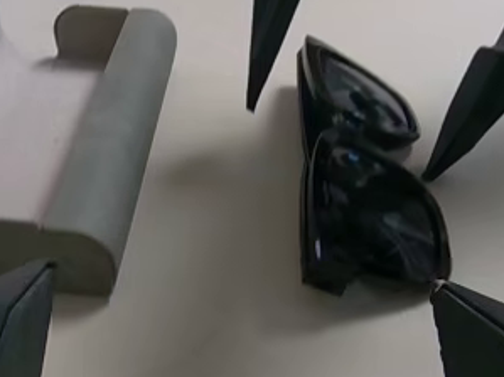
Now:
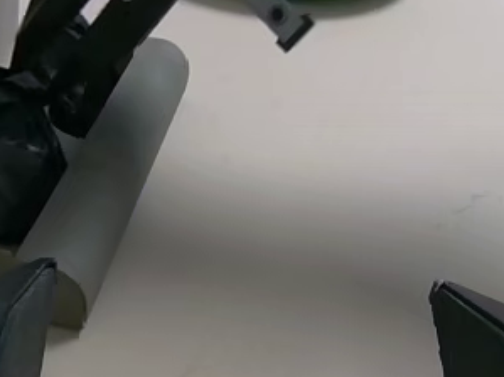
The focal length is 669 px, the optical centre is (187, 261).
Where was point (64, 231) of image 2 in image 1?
[82, 197]
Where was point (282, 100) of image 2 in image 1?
hidden
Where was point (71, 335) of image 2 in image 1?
[100, 302]
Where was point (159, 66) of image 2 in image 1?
[149, 35]
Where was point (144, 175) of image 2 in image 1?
[148, 141]
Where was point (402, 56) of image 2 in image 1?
[380, 9]
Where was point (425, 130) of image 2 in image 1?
[414, 76]
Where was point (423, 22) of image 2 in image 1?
out of view
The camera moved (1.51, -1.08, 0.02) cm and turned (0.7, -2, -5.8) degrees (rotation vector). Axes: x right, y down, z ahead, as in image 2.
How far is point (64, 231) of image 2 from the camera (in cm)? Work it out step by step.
Match in image 1: (82, 197)
Lens distortion: small
Corrected for the turn = (82, 197) rotated by (-0.7, 2, 5.8) degrees = (112, 196)
Disparity in x = 112 - 64 = 48 px
Pixels from centre = 112 - 187 = -75 px
Depth = (focal length * move right - pixels from centre * move ahead) / disparity = (669 * 1.51 - (-75) * 0.02) / 48 = (1010.19 - (-1.5)) / 48 = 1011.69 / 48 = 21.1 cm
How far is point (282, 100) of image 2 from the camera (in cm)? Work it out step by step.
Match in image 1: hidden, so can't triangulate
Estimated depth ~ 32.3 cm
